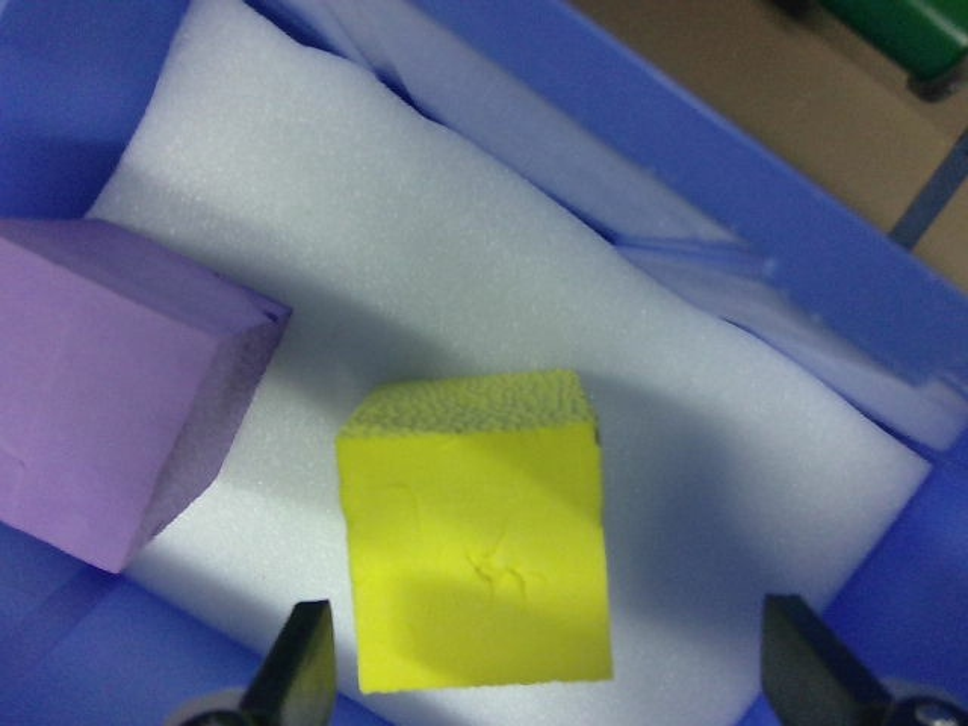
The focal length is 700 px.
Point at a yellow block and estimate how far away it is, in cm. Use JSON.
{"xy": [472, 475], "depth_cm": 15.4}
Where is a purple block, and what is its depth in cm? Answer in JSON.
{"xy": [136, 354], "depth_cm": 14.9}
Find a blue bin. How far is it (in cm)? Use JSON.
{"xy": [753, 242], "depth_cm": 9.9}
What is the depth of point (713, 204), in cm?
9.9
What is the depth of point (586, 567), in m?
0.156
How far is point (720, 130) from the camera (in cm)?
9.6
